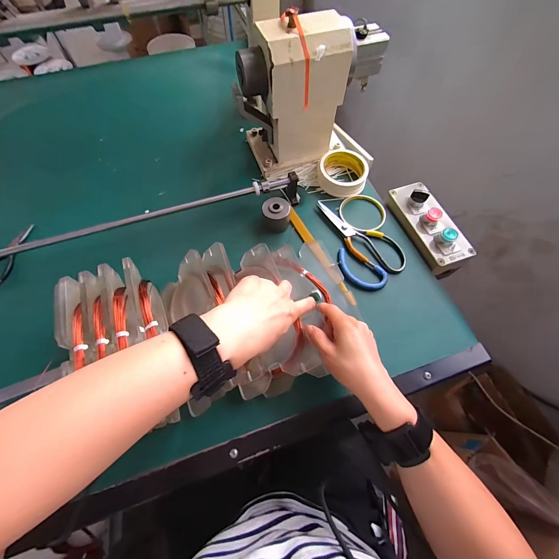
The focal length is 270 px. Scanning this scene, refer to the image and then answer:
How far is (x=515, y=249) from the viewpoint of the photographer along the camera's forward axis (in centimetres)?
91.0

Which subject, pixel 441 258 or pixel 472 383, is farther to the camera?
pixel 472 383

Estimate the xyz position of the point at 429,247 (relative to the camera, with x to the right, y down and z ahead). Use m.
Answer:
(0.263, -0.057, 0.473)

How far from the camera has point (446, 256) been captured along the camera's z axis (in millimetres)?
452

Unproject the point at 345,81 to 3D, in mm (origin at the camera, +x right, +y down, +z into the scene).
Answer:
(109, -327, 444)

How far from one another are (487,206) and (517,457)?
97.9 centimetres

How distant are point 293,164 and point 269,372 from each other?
15.98 inches

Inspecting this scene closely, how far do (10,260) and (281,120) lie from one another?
1.725 ft

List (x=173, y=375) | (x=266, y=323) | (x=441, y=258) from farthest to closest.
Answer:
1. (x=441, y=258)
2. (x=266, y=323)
3. (x=173, y=375)

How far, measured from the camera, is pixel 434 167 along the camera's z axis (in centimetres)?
120.0

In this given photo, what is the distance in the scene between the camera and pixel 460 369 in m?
0.390

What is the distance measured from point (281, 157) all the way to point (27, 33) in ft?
1.544

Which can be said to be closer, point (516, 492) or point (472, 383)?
point (516, 492)

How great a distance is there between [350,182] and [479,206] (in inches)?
31.06

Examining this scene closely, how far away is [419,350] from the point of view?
39.5 cm

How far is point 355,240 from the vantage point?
0.481 metres

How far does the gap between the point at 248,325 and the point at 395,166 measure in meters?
1.449

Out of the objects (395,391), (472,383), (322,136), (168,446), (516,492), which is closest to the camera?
(395,391)

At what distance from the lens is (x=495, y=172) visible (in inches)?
36.35

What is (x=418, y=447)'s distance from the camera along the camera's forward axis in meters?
0.262

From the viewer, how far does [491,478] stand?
0.781 meters

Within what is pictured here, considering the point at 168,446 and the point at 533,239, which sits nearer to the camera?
the point at 168,446

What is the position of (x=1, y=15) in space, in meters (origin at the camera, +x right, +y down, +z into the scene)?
(-0.425, -0.404, 0.412)
